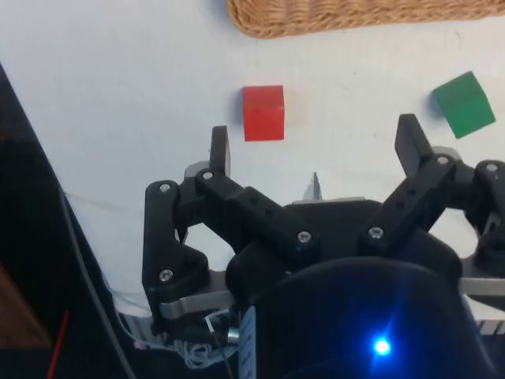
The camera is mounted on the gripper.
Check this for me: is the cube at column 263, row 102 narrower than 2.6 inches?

Yes.

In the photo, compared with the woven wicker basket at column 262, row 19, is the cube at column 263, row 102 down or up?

Down.

